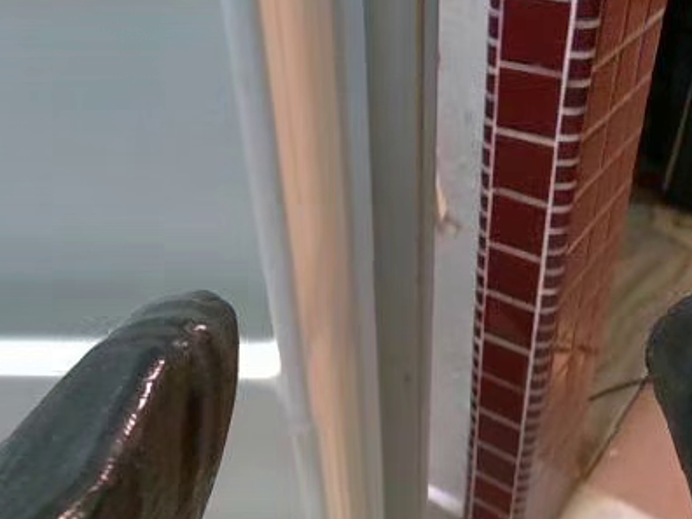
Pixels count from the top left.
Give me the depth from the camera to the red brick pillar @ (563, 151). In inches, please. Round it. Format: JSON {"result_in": 20}
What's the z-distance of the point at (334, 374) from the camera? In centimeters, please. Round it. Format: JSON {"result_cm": 33}
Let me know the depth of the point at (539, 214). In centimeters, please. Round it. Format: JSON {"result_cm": 55}
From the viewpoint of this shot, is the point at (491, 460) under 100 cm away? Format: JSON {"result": true}
